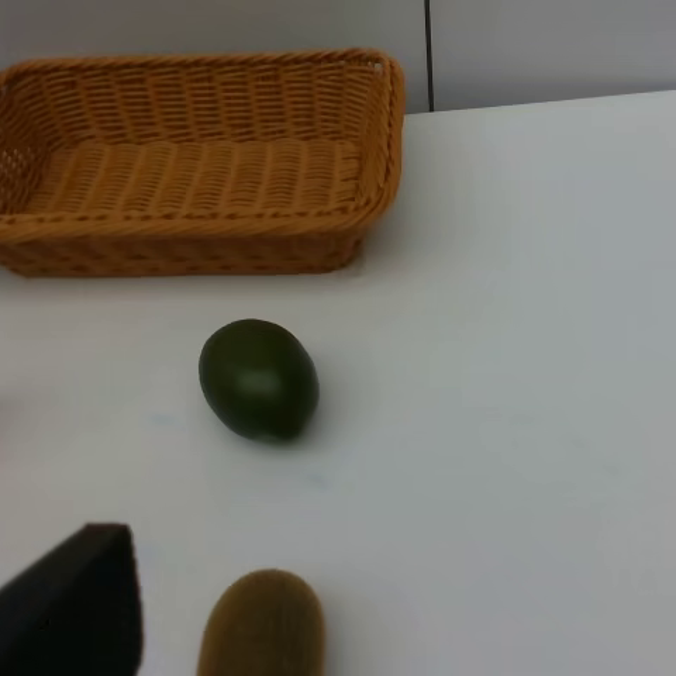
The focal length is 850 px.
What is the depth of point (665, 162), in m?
0.626
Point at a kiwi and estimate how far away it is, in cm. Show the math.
Position in the image: (261, 626)
Endpoints: (207, 622), (324, 622)
Apparent span = 324 − 207 = 117 px
Actual span ≈ 4.9 cm
Depth = focal length × actual span ÷ apparent span = 850 × 4.9 ÷ 117 = 35.6 cm
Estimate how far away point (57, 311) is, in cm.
54.8
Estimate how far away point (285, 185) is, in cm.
62.9
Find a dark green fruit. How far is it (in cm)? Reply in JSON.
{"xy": [255, 380], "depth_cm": 42.9}
